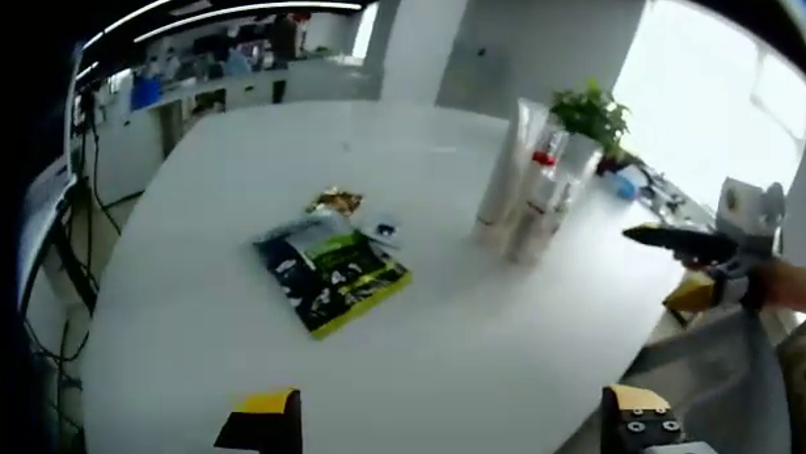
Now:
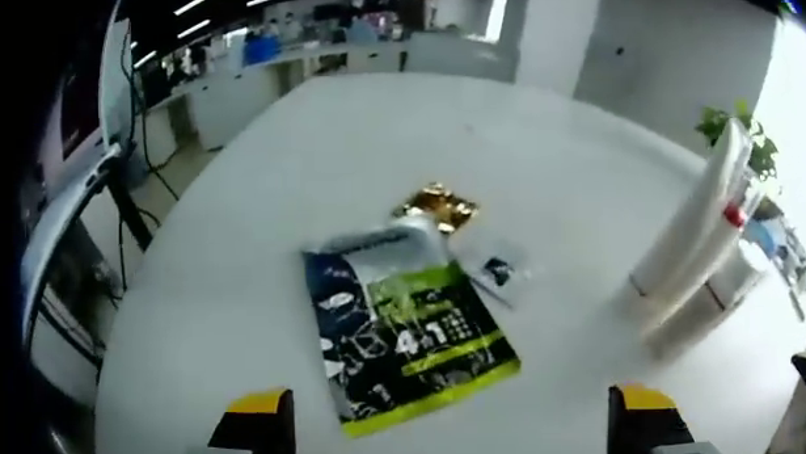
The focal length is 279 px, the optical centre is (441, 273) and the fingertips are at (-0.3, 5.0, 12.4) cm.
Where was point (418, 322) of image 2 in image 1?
[342, 264]
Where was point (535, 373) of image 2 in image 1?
[425, 280]
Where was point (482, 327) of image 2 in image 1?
[384, 261]
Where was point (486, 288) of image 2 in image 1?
[380, 241]
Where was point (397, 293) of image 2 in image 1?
[324, 252]
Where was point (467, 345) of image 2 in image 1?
[377, 271]
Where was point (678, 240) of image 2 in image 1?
[501, 183]
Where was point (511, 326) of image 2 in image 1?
[401, 257]
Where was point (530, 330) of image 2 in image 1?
[414, 258]
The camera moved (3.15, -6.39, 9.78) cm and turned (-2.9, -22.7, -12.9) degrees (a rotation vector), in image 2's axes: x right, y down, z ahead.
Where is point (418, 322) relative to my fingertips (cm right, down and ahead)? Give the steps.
In image 1: (342, 264)
Lens distortion: small
Without the rotation = (342, 264) rotated by (2.9, 22.7, 12.9) degrees = (461, 242)
Disparity in y = 242 − 322 = -80 px
Pixels from centre = 242 − 273 = -31 px
Depth = (focal length × move down − pixels from centre × move ahead) / disparity = (279 × (-6.39) − (-31) × 9.78) / (-80) = (-1782.81 − (-303.18)) / (-80) = -1479.63 / (-80) = 18.5 cm
Right of the camera = (x − centre x) × depth / focal length = (418 − 441) × 18.5 / 279 = -1.5 cm
Down from the camera = (y − centre y) × depth / focal length = (322 − 273) × 18.5 / 279 = 3.2 cm
From the fingertips = (right, down, depth) − fingertips = (-1.5, 3.2, 18.5) − (-0.3, 5.0, 12.4) = (-1.2, -1.8, 6.1) cm
If I closed now, would that point be between the fingertips? no
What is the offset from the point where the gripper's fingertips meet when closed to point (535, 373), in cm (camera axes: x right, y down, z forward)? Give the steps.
In image 1: (425, 280)
Lens distortion: too large to triangulate
Depth ≈ 16.8 cm
Right of the camera ≈ 6.2 cm
Down from the camera ≈ 6.6 cm
From the fingertips = (right, down, depth) − fingertips = (6.2, 6.6, 16.8) − (-0.3, 5.0, 12.4) = (6.5, 1.6, 4.4) cm
If I closed now, would that point be between the fingertips? no
